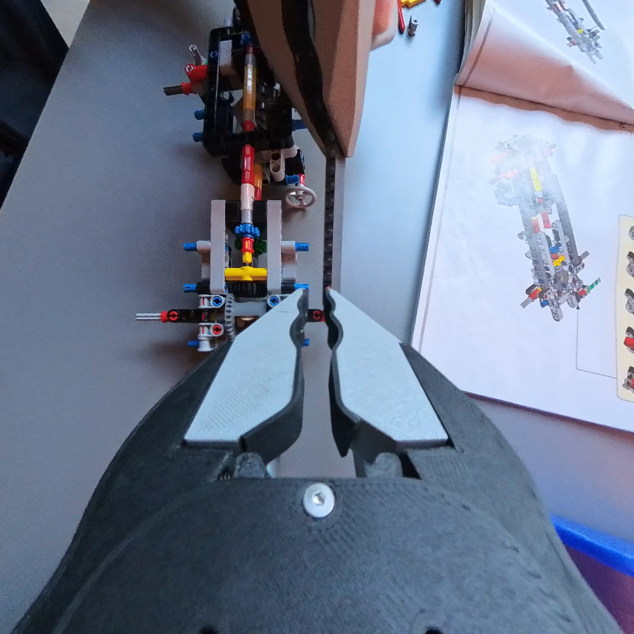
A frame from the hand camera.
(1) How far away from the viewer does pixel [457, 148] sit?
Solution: ~0.220 metres.
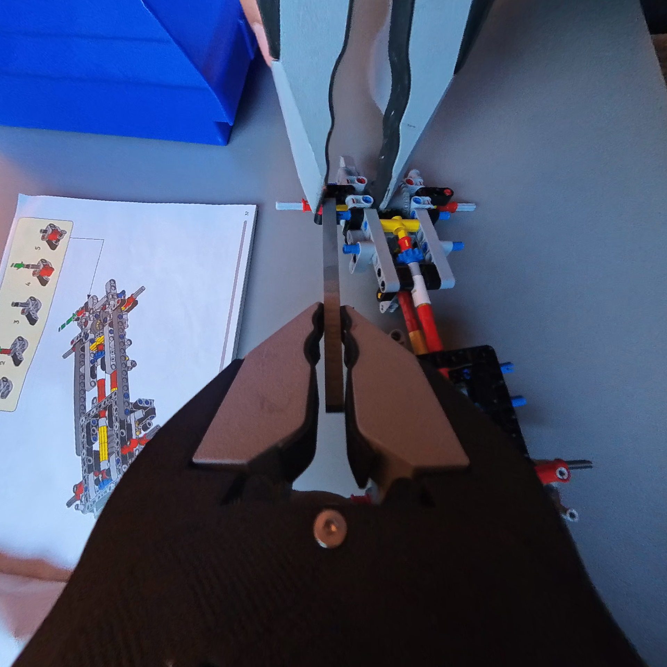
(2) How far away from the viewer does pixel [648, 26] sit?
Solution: ~0.237 metres.
